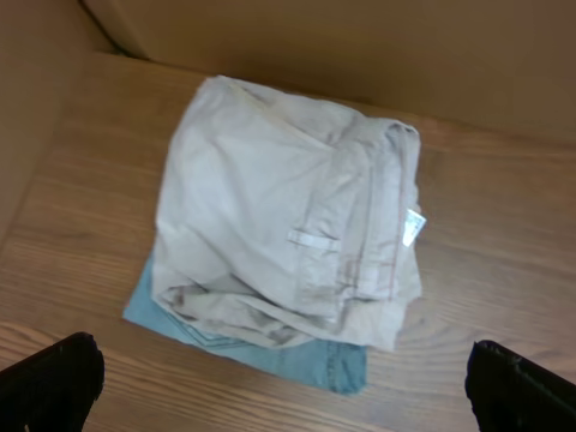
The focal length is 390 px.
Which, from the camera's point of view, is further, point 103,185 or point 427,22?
point 103,185

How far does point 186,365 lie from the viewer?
0.429 meters

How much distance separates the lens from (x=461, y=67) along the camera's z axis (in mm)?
397

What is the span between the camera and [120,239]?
472mm

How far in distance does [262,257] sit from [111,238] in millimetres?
206

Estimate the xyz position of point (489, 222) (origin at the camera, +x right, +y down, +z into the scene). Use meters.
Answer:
(0.244, 0.008, 0.472)

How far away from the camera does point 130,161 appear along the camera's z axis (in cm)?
50.2

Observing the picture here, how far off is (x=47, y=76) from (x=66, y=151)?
0.312ft

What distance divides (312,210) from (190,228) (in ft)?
0.413

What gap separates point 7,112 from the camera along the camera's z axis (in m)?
0.438

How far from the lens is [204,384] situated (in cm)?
42.3

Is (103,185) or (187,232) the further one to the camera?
(103,185)

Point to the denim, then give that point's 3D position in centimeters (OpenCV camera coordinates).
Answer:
[261, 346], at (-2.7, 13.1, 39.0)

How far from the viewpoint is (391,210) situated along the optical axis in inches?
15.79

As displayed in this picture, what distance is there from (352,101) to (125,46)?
326 millimetres

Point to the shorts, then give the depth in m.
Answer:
(283, 228), 0.400 m

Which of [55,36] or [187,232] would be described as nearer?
[187,232]

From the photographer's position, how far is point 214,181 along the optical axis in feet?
1.324

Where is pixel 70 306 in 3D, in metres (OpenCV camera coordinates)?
(-0.254, 0.106, 0.449)
